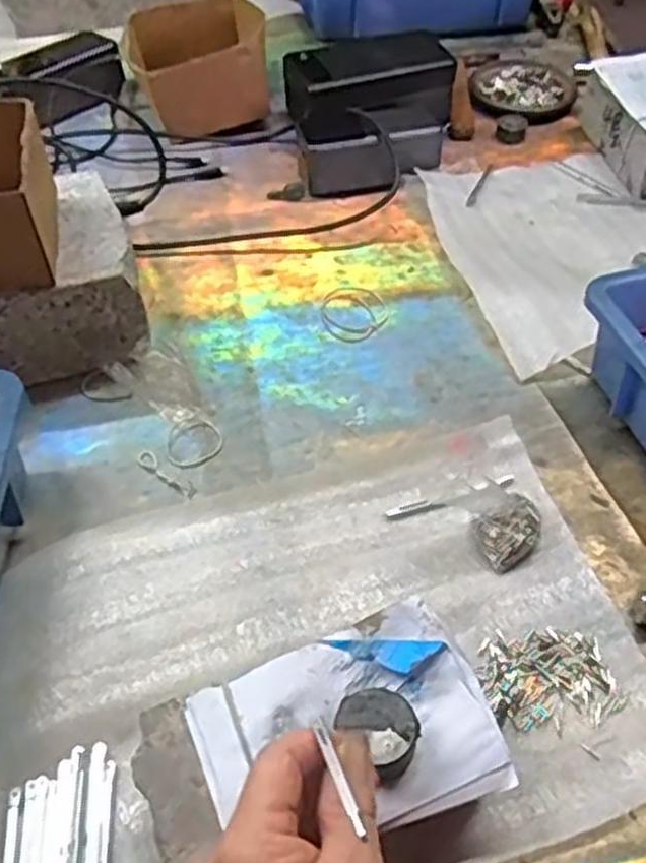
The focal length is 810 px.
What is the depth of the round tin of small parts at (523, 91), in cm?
89.4
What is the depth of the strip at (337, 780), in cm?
29.4
